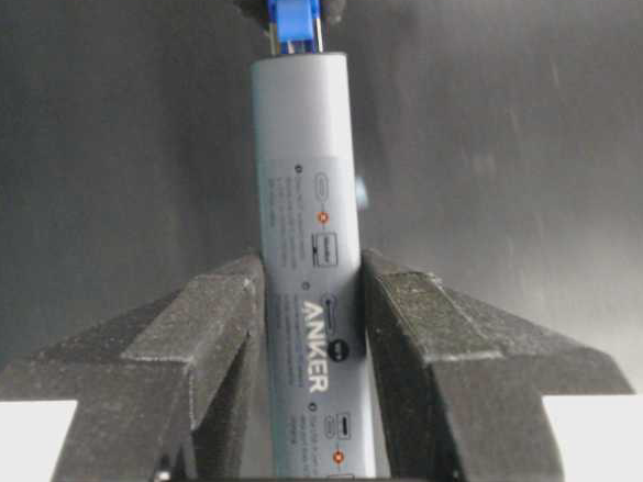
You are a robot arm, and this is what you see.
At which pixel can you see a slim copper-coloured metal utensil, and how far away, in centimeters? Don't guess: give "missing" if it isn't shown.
missing

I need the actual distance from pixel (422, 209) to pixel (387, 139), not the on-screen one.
Roughly 2.3 cm.

